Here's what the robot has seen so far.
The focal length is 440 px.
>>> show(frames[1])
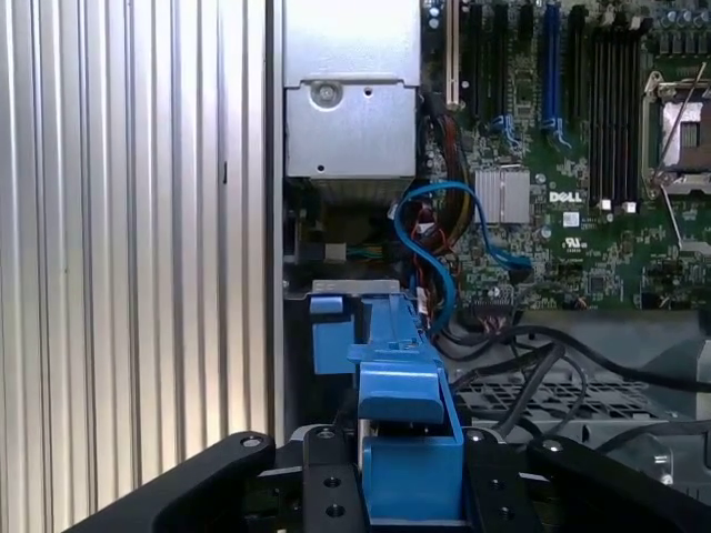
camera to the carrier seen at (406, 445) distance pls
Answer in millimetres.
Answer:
107 mm
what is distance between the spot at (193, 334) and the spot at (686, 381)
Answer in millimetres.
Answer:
366 mm
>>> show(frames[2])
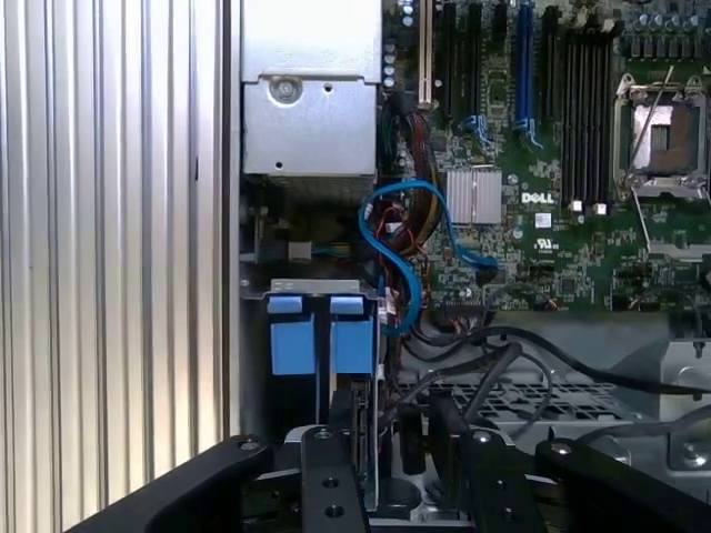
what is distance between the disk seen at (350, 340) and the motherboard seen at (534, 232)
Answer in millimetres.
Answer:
216 mm
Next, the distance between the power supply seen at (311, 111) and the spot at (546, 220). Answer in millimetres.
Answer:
236 mm
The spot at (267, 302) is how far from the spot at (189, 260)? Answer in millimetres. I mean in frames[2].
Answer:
170 mm
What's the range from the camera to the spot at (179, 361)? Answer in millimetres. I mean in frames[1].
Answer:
372 mm
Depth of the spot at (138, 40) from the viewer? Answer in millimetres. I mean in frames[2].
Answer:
358 mm
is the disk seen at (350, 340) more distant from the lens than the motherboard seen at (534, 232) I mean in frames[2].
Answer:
no
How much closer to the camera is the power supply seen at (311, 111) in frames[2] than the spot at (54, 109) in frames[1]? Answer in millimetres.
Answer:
159 mm
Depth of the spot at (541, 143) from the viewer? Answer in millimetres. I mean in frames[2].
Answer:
356 mm
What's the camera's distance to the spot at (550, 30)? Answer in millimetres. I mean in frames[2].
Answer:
350 mm
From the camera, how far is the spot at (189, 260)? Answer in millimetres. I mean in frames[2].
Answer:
365 mm
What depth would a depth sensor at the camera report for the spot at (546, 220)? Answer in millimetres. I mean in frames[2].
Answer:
359 mm
